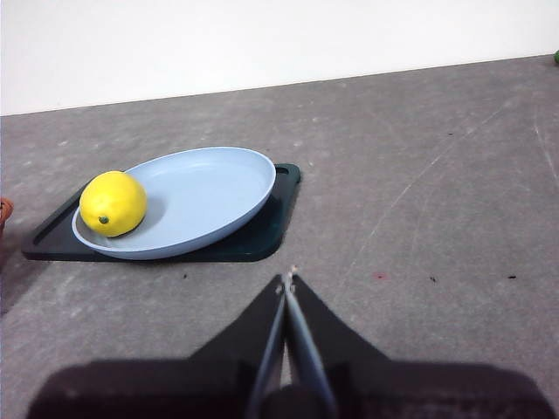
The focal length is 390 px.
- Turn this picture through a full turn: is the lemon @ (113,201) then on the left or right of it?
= left
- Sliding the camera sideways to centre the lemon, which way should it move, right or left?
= left
